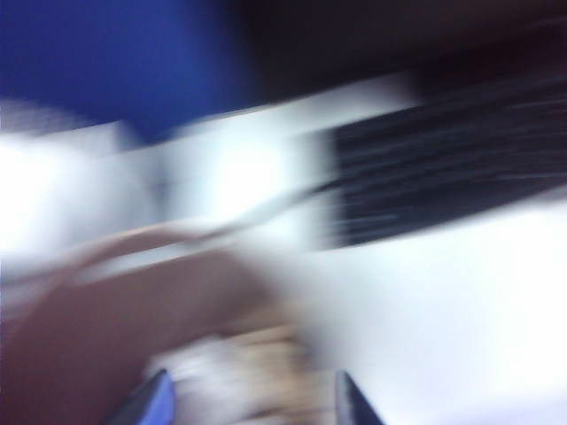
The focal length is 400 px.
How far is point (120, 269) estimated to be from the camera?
24.5 cm

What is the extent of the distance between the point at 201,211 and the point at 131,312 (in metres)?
0.22

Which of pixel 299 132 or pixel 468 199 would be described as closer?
pixel 468 199

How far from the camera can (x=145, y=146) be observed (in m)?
0.57

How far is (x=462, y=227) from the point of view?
456mm

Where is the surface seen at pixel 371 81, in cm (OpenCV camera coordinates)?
(10.4, -17.1, 52.0)

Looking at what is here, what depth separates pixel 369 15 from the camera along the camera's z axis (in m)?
0.32

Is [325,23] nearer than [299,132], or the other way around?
[325,23]

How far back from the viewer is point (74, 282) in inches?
9.57

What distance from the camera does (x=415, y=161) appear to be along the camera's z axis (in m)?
0.46

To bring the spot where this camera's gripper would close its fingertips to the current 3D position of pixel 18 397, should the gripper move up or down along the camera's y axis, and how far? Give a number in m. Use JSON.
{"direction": "down", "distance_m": 0.078}

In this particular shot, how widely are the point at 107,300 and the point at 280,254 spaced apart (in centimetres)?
22.5

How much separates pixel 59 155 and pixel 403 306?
37.2cm

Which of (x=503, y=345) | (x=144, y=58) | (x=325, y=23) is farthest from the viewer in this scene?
(x=144, y=58)

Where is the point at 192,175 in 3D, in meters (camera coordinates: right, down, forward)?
(-0.128, -0.049, 0.524)

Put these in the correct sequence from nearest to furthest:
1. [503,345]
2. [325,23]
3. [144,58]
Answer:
[325,23], [503,345], [144,58]

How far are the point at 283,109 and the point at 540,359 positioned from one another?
0.41 metres

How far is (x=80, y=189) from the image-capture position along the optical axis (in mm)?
404

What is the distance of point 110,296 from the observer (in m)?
0.27

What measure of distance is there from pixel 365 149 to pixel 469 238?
15.5 cm

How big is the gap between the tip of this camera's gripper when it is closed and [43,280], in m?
0.19

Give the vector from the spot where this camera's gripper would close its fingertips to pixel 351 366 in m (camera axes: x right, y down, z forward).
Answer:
(0.070, 0.117, 0.314)

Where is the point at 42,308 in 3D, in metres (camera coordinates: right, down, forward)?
(-0.149, 0.057, 0.242)

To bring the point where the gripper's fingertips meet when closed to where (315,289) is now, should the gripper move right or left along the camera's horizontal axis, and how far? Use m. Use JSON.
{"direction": "right", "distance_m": 0.037}

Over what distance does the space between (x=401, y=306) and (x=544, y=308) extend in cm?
14.2

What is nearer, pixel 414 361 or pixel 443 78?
pixel 414 361

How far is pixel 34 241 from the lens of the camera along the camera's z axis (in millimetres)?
353
